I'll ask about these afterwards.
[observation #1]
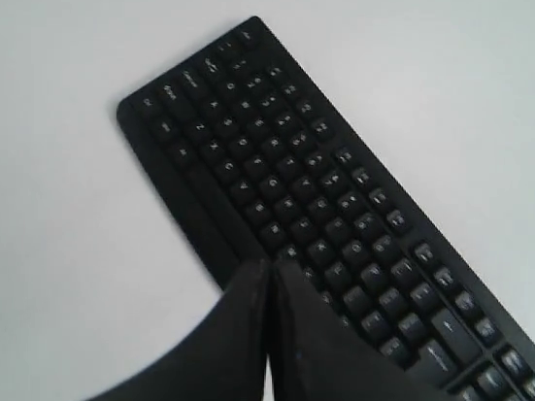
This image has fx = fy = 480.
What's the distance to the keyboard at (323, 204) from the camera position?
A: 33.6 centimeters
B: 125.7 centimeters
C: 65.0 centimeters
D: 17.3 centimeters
A
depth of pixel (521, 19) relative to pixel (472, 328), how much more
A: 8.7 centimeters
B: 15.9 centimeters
A
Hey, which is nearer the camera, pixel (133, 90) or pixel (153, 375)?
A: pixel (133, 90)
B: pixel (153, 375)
B
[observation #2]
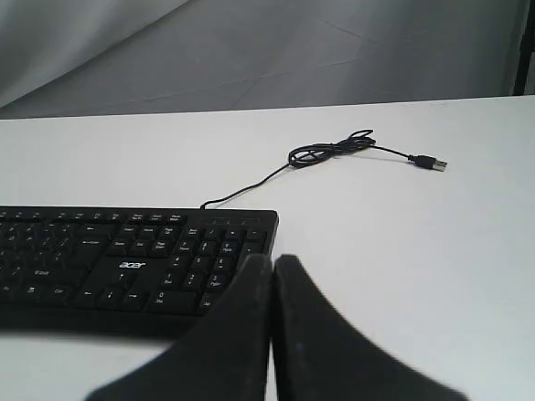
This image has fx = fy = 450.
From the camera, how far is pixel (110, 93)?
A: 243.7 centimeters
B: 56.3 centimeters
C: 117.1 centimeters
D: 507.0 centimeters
C
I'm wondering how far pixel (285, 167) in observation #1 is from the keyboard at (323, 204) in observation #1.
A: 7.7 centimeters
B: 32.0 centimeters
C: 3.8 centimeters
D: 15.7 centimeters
C
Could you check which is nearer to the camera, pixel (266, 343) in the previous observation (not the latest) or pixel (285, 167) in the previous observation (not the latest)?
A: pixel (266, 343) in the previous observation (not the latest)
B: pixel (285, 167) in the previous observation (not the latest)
A
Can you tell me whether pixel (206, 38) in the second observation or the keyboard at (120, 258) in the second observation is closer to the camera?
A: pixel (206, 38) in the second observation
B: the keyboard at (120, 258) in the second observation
B
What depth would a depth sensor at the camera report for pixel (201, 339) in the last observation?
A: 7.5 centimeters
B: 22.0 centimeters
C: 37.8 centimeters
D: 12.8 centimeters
A
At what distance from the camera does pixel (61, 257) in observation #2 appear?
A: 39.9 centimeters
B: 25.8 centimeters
A
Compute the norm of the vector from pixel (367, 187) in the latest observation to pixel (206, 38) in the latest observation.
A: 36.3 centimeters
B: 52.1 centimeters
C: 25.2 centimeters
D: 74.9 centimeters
D
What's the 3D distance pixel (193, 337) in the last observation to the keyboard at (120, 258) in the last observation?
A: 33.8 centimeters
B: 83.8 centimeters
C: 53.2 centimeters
A
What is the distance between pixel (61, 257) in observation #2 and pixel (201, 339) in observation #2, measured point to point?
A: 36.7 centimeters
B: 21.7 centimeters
A
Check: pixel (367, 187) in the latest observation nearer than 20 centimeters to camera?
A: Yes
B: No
B
